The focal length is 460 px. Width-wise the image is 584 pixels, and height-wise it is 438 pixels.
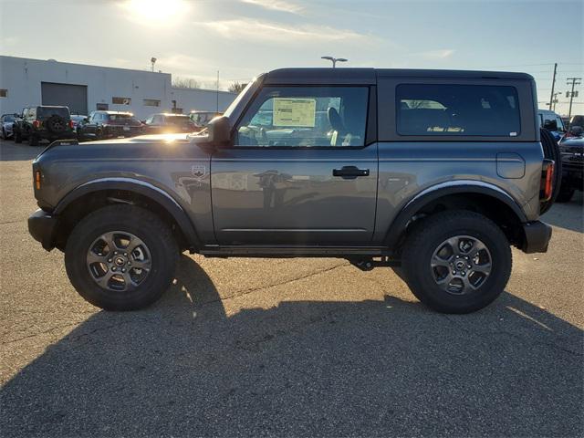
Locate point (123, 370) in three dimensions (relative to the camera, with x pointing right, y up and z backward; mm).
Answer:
(-1082, -976, -2943)

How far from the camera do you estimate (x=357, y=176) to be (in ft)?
12.0

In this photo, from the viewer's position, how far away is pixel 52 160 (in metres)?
3.72

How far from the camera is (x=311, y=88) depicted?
3.76 metres

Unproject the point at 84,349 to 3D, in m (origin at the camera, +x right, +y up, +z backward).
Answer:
(-1.45, -0.91, -3.19)

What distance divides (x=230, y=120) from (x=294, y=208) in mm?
883

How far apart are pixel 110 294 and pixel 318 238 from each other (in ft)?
5.83

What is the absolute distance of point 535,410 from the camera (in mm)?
2617

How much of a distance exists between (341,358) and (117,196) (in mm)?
2306

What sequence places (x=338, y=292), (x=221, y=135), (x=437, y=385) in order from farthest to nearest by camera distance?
(x=338, y=292) > (x=221, y=135) > (x=437, y=385)

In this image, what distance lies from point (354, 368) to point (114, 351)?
1.65 metres

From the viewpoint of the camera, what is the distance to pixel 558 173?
4.09m

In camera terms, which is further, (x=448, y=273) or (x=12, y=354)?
(x=448, y=273)

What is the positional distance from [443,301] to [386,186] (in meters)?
1.09

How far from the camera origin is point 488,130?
378 centimetres

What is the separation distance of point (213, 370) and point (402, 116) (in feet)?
8.02

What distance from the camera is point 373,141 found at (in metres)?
3.73

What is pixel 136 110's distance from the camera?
47156mm

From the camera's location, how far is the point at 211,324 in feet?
11.9

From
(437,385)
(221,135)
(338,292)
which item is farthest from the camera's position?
(338,292)

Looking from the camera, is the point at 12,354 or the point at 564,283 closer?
the point at 12,354

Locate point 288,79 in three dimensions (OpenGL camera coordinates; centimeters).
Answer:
(-3, 114, -375)
